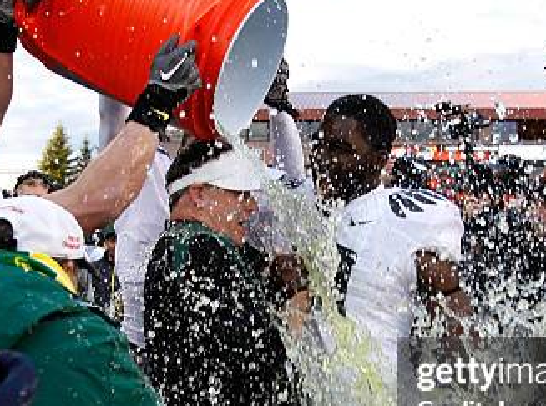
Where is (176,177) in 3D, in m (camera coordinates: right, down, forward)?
(-0.33, -0.08, 3.47)

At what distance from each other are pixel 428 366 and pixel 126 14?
155 cm

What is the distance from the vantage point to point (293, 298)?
3.51 m

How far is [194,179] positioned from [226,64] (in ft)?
1.54

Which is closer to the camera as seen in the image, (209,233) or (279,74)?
(209,233)

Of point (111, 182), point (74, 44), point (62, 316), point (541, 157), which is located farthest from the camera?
point (541, 157)

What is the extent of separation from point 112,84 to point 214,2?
404 millimetres

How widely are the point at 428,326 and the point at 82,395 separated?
1.89 metres

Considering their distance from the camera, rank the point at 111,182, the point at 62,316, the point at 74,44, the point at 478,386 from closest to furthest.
the point at 62,316 < the point at 111,182 < the point at 74,44 < the point at 478,386

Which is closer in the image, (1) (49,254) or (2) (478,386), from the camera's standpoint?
(1) (49,254)

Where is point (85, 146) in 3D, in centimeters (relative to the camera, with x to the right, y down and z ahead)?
(-981, -296, 5416)

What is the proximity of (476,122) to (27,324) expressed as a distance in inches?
179

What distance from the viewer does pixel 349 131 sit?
3.68 metres

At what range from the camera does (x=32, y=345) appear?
1.75 metres

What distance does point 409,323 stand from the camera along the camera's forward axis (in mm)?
3421

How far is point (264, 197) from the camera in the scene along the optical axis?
4018 mm

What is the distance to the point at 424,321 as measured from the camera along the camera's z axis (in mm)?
3441

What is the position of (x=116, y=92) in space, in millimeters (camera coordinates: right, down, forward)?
(-465, -326, 3063)

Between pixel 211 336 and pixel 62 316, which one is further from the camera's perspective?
pixel 211 336

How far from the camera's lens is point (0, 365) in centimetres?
127

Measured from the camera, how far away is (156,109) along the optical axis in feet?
8.44

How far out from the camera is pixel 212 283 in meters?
3.13

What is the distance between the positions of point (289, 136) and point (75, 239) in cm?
247
